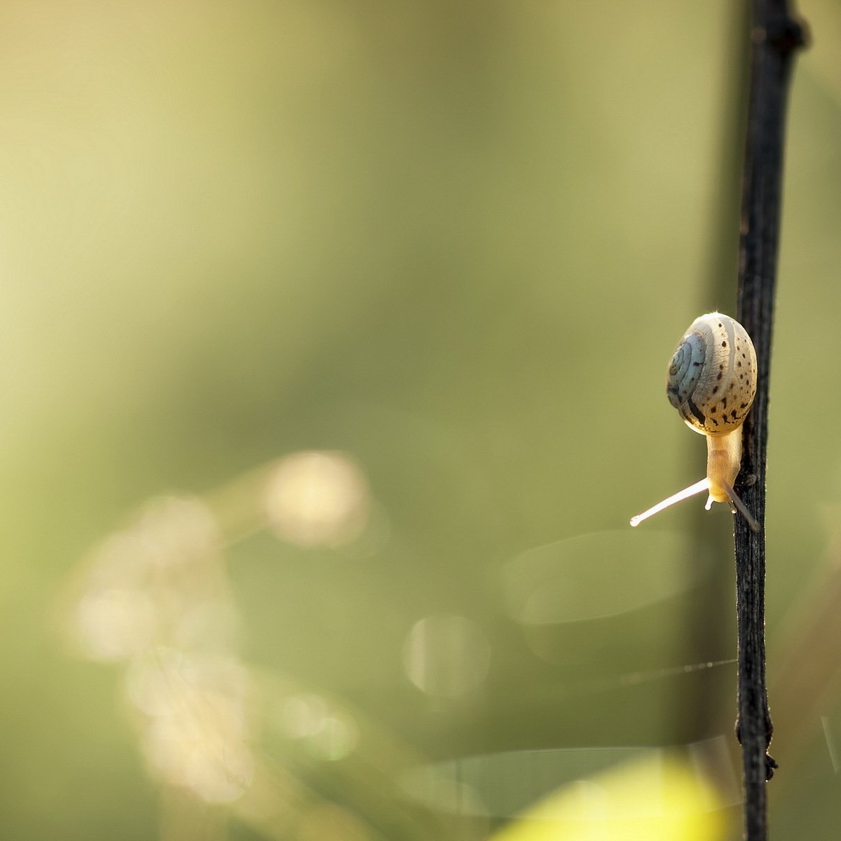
(1) Depth-wise, which is further back, the surface at (x=165, y=601) or the spotted snail shell located at (x=713, y=374)?
Solution: surface at (x=165, y=601)
(2) How long would a straight line from the surface at (x=165, y=601) to the surface at (x=226, y=702) be in inches?
Solution: 0.5
(3) Now find how far the spotted snail shell located at (x=713, y=374) is from the surface at (x=153, y=530). Measure in inches.
Solution: 2.6
(4) How far back from the lens is the surface at (x=153, y=530) in inches?
Solution: 5.2
